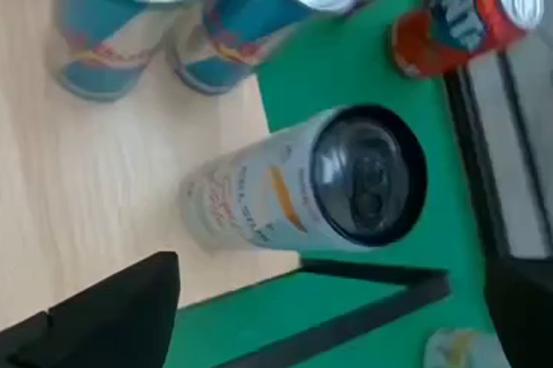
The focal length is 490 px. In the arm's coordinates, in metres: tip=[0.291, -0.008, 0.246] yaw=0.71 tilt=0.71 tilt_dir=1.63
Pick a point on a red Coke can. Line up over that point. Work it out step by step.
Red Coke can: pixel (487, 11)
Where the gripper would land: (131, 278)
Error right in the picture ≈ 0.228 m
Error up in the picture ≈ 0.199 m
Picture right, in the arm's axes = (cos(yaw), sin(yaw)) = (cos(0.71), sin(0.71)) = (0.758, 0.652)
Picture up, in the arm's axes = (-sin(yaw), cos(yaw)) = (-0.652, 0.758)
Move = error right × picture right + error up × picture up = 0.228 × (0.758, 0.652) + 0.199 × (-0.652, 0.758) = (0.043, 0.299) m
Target = tip + move = (0.291, -0.008) + (0.043, 0.299) = (0.334, 0.291) m
Distance to move = √(0.043² + 0.299²) = 0.302 m
Already lined up (within 0.02 m)? 0.302 ≥ 0.02, so no
